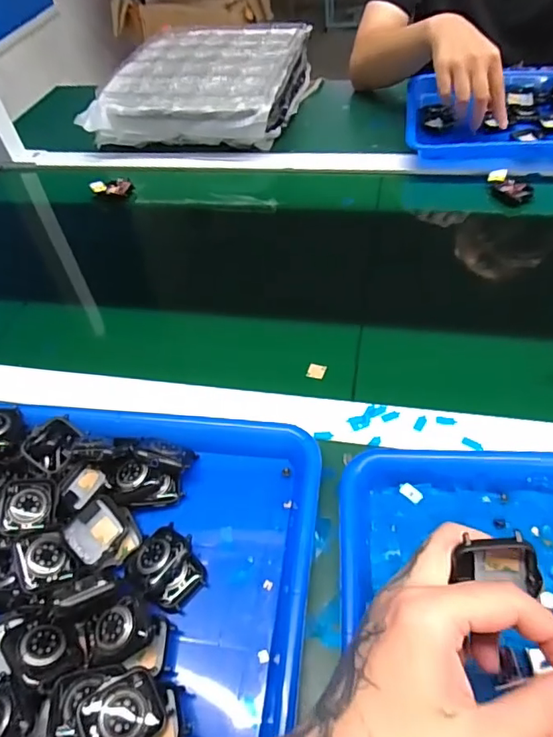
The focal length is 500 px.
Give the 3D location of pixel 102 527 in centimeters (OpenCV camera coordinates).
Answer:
(-12.4, 11.4, 35.8)

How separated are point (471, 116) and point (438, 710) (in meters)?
0.664

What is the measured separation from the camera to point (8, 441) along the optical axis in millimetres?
395

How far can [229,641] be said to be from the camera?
12.57 inches

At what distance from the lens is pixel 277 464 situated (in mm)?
396

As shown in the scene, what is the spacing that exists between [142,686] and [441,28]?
75.1 cm

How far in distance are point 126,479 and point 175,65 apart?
0.669 meters

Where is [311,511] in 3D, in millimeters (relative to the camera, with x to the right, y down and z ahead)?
(24, 98, 345)

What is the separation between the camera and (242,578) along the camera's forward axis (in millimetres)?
344

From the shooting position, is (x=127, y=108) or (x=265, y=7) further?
(x=265, y=7)

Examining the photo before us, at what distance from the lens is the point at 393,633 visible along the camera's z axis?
0.665ft

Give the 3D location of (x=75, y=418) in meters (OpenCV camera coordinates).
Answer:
(-0.163, 0.041, 0.407)

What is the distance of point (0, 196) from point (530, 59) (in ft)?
2.996

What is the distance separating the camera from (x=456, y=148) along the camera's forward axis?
649mm

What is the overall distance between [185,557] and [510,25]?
971 mm

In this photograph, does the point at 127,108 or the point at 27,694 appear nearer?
the point at 27,694

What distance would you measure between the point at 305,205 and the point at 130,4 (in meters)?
1.340

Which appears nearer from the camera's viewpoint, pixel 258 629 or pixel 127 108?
pixel 258 629

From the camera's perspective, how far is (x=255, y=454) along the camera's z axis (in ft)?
1.323

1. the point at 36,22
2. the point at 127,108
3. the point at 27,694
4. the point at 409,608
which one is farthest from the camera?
the point at 36,22

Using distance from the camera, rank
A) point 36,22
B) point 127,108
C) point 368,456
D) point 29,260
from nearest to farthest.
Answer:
point 368,456 < point 127,108 < point 29,260 < point 36,22

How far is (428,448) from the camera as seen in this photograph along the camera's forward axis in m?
0.400

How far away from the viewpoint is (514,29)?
840 mm
